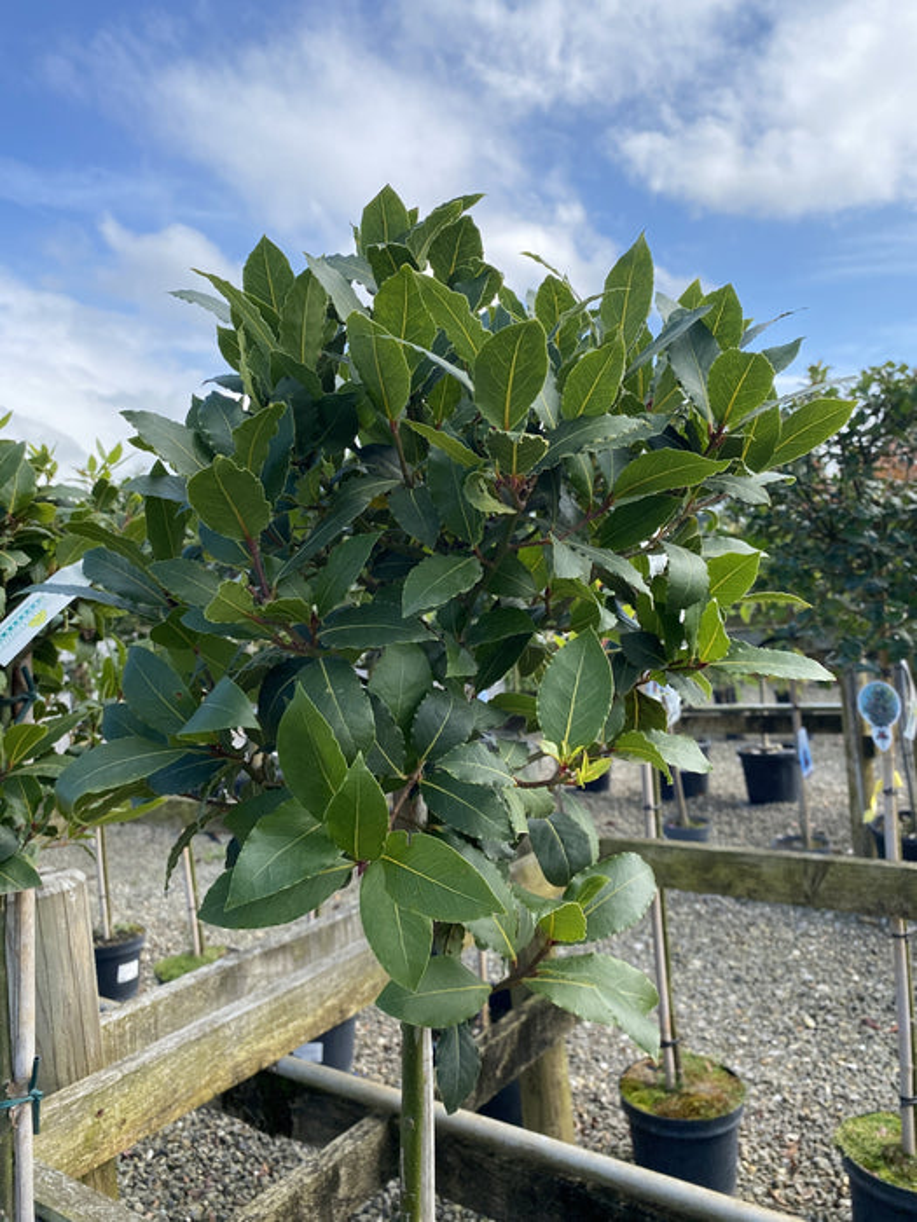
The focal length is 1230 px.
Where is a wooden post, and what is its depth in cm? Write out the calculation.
Location: (70, 995)
Endpoints: (60, 870), (98, 1191)
Apparent span = sqrt((98 - 60)^2 + (1191 - 870)^2) = 323 px
Actual span ≈ 40.8 cm
Distance from the camera = focal length * actual span / apparent span = 1230 * 40.8 / 323 = 155.4 cm
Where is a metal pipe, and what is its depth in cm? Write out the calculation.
Location: (542, 1151)
Endpoints: (273, 1067), (786, 1221)
Apparent span = sqrt((786 - 273)^2 + (1221 - 1067)^2) = 536 px
Actual span ≈ 64.0 cm
Distance from the camera = focal length * actual span / apparent span = 1230 * 64.0 / 536 = 146.9 cm
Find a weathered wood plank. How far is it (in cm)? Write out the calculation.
Location: (199, 1062)
Endpoints: (35, 1149), (374, 964)
Apparent span = sqrt((374 - 35)^2 + (1149 - 964)^2) = 386 px
Actual span ≈ 48.5 cm
Distance from the camera = focal length * actual span / apparent span = 1230 * 48.5 / 386 = 154.5 cm
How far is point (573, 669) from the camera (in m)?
1.022
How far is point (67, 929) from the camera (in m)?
1.561
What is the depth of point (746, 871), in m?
2.019
